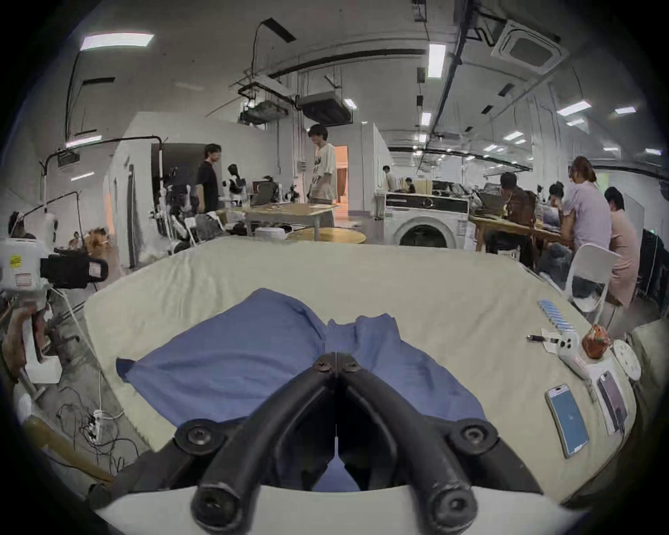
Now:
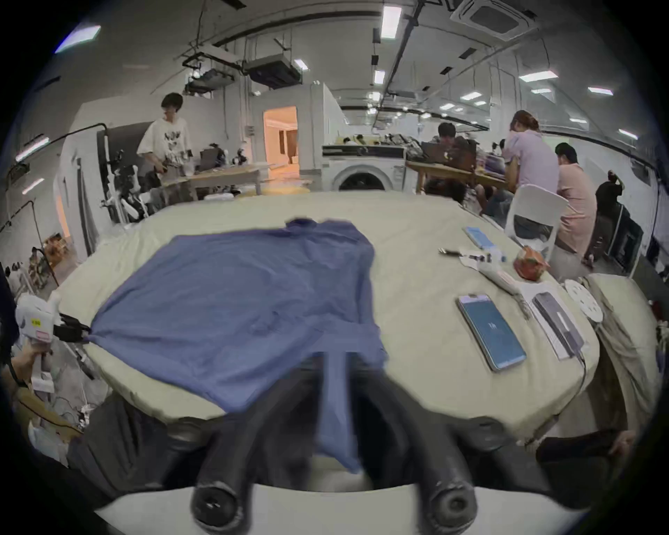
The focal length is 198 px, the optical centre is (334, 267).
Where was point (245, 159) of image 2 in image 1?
[297, 195]
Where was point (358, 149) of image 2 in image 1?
[422, 200]
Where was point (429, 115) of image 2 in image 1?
[472, 157]
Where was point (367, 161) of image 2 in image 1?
[430, 213]
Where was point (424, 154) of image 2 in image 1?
[483, 206]
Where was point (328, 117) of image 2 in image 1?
[377, 158]
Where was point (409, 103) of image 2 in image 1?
[453, 145]
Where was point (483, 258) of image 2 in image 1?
[563, 343]
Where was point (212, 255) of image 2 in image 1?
[287, 326]
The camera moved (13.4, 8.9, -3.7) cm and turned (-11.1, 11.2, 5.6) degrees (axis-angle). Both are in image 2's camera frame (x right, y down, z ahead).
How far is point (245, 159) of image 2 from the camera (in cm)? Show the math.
Same point in image 1: (297, 195)
Lens distortion: too large to triangulate
Estimated depth ~ 326.9 cm
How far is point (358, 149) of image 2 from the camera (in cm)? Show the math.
Same point in image 1: (422, 200)
Lens distortion: too large to triangulate
Estimated depth ~ 117.2 cm
